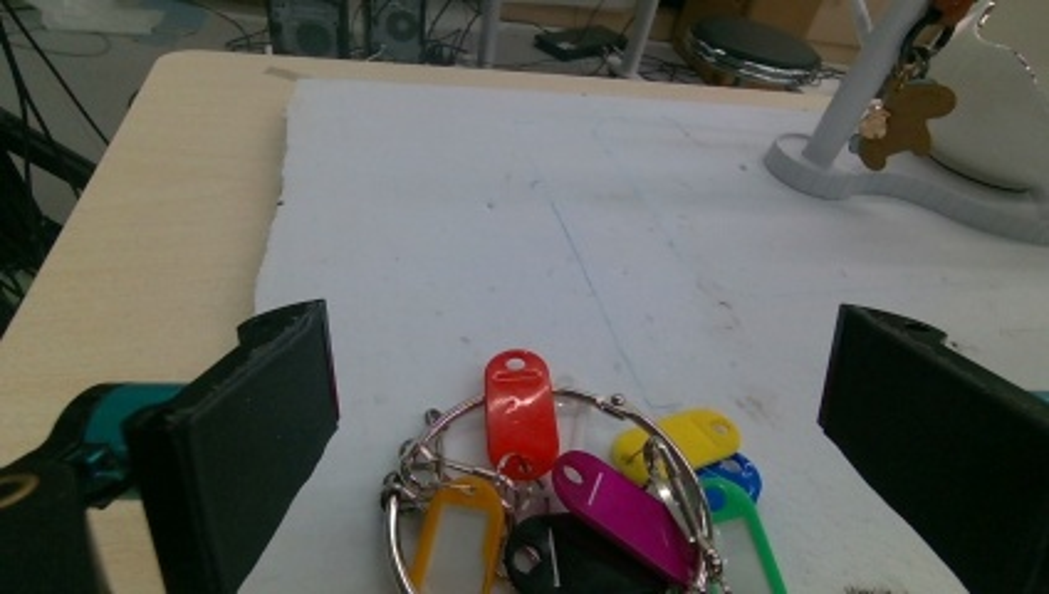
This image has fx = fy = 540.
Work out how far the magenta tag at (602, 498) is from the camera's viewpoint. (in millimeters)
Depth: 145 millimeters.
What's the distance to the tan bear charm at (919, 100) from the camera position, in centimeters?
Roughly 29 centimeters.
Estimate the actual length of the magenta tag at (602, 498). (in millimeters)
I make the magenta tag at (602, 498) about 43 millimeters.
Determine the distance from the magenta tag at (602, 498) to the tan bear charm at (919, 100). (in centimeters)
30 centimeters
